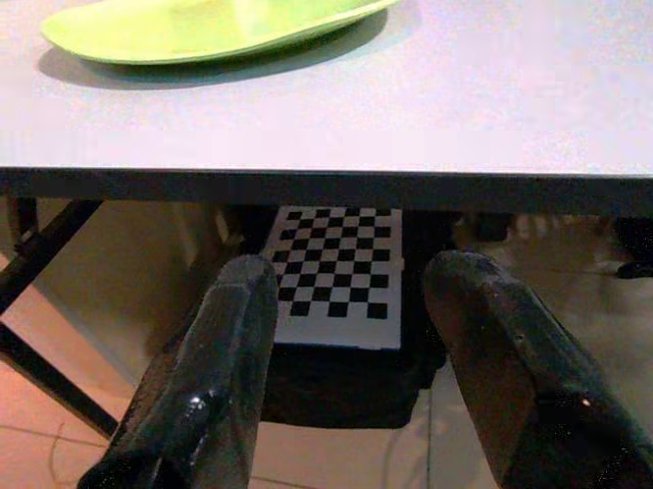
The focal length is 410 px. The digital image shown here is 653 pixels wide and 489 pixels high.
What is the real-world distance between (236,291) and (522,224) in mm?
1128

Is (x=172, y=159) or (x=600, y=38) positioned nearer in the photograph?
(x=172, y=159)

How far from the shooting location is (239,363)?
0.064m

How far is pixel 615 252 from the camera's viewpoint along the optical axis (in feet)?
3.145

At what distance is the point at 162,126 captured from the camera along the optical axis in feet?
0.653

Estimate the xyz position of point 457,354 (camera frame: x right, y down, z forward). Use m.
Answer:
(0.029, 0.025, 0.089)

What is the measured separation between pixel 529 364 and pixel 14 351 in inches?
23.89

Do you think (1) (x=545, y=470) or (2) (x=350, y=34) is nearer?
(1) (x=545, y=470)

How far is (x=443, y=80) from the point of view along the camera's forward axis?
0.680 feet

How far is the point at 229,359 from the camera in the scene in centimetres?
6.3

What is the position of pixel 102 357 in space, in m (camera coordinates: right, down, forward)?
(-0.423, 0.223, 0.779)

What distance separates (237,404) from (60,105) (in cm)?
23.4

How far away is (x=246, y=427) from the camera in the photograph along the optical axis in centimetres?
6.9

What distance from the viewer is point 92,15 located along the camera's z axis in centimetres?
29.9

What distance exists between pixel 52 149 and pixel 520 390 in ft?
0.710

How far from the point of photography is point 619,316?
2.795 feet

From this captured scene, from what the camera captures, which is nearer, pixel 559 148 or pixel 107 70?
pixel 559 148

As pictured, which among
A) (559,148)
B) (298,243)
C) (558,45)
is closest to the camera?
(559,148)

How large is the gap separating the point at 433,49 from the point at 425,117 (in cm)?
7.5

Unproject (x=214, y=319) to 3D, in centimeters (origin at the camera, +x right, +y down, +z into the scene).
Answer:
(-1.9, 1.4, 7.0)

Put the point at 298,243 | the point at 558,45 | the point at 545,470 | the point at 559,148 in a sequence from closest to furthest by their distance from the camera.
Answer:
the point at 545,470 → the point at 559,148 → the point at 558,45 → the point at 298,243

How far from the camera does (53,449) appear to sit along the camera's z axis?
0.833m

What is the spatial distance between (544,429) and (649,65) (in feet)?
0.700
